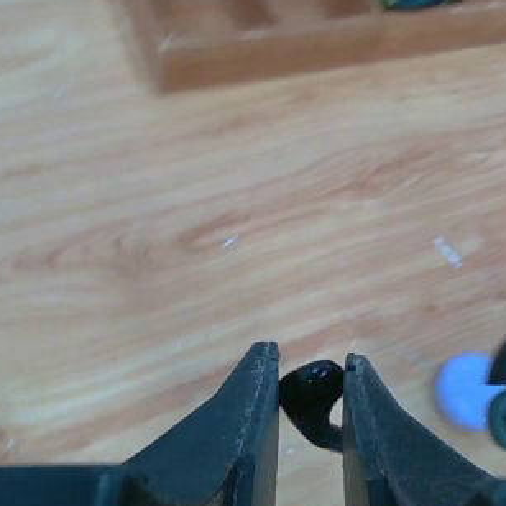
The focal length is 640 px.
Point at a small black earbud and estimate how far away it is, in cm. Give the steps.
Pixel: (314, 400)
Opposite edges: (309, 440), (311, 363)
Span in the image = sqrt((311 - 309)^2 + (440 - 363)^2) = 77 px
Actual span: about 1.8 cm
Distance = focal length * actual span / span in the image = 640 * 1.8 / 77 = 15.0 cm
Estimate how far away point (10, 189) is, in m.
0.41
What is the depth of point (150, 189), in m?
0.43
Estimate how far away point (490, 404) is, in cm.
19.6
